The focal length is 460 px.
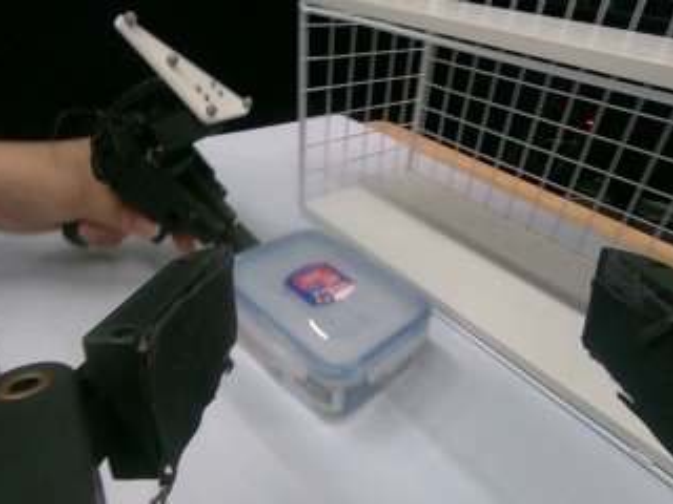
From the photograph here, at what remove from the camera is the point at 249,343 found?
29.0 cm

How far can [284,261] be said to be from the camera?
0.31 m

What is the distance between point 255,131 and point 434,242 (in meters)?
0.36

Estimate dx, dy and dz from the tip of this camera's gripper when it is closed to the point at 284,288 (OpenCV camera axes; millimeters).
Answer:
(-47, 16, 171)

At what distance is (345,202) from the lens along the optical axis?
46.1 centimetres

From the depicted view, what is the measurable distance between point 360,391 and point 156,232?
0.569 ft

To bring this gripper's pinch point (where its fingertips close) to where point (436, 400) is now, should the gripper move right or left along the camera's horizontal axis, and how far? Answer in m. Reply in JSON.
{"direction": "right", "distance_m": 0.046}

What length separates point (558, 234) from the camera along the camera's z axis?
1.428 feet

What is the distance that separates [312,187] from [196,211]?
221 mm

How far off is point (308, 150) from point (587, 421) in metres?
0.46

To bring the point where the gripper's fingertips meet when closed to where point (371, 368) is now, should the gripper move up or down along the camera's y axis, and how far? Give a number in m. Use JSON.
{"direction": "down", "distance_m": 0.054}

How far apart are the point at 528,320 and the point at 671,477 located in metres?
0.12

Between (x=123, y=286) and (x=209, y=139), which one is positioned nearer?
(x=123, y=286)

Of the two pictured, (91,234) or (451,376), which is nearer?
(451,376)

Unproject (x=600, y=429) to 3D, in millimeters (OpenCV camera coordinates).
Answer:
(157, 106, 261)

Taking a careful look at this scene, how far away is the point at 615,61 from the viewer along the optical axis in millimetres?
205

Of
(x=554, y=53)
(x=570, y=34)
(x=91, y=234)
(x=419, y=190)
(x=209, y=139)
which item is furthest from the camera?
(x=209, y=139)

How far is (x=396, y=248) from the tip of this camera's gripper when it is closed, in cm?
28.6

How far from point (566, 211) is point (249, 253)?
362 mm

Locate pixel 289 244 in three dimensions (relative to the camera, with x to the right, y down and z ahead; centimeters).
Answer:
(-3.3, -0.5, 32.3)

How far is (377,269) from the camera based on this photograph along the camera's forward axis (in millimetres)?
305

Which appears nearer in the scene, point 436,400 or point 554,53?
point 554,53

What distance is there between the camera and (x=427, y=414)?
0.884 ft

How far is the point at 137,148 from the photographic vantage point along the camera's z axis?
0.29 metres

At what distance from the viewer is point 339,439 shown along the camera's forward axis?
253mm

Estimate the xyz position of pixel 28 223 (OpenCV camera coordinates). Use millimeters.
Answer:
(-212, -20, 327)

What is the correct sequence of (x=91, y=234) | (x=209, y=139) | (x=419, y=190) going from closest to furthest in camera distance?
(x=91, y=234)
(x=419, y=190)
(x=209, y=139)
